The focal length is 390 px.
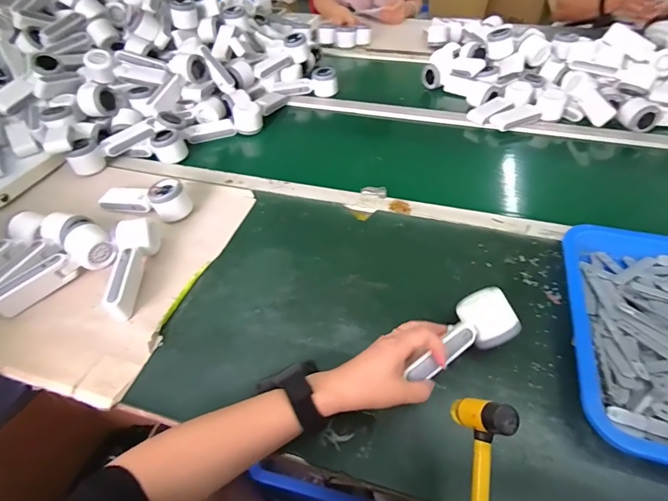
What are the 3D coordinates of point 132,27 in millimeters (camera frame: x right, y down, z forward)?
(-481, -532, 938)

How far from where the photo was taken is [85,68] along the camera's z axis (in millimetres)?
862

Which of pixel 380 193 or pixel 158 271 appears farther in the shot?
pixel 380 193

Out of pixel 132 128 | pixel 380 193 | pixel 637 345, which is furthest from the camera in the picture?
pixel 132 128

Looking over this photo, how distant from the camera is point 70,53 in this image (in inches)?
34.96

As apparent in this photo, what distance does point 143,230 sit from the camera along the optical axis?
58.5cm

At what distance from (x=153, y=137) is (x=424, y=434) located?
726 millimetres

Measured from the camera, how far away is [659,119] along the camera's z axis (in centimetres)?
82.4

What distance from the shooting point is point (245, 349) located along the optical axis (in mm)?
500

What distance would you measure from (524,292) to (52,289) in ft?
2.177

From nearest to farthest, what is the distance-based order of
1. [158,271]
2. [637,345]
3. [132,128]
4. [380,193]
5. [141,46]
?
1. [637,345]
2. [158,271]
3. [380,193]
4. [132,128]
5. [141,46]

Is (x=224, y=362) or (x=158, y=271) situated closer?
(x=224, y=362)

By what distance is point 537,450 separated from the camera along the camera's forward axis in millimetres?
399

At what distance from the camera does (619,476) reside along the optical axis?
38.6 cm

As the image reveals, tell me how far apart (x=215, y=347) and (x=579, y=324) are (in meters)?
0.446

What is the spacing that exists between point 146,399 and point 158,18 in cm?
91.9

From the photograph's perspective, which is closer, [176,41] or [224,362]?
[224,362]

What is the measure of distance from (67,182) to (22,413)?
436 millimetres

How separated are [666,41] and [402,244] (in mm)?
1200

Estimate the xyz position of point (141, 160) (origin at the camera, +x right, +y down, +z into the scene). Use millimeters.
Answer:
(-390, -182, 798)

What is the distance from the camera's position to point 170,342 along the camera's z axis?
51.3 centimetres

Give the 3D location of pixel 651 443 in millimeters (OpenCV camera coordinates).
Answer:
(306, 186, 379)

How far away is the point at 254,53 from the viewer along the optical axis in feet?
3.301
